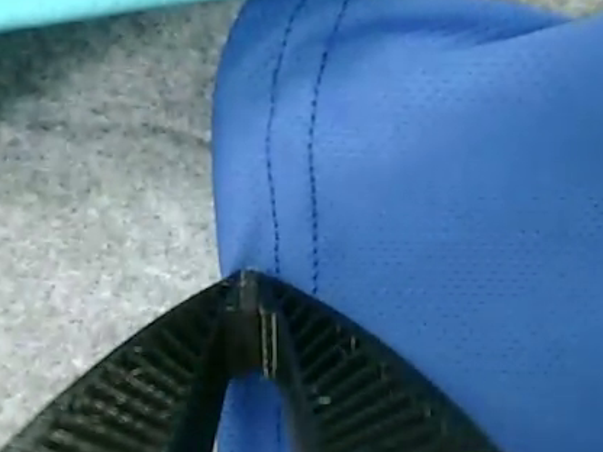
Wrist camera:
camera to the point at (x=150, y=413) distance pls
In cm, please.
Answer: 9.1
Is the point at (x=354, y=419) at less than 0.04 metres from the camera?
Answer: no
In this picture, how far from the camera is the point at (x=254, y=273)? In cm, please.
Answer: 11.9
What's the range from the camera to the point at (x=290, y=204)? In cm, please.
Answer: 11.7
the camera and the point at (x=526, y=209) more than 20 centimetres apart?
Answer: no
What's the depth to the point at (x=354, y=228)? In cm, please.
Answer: 11.7
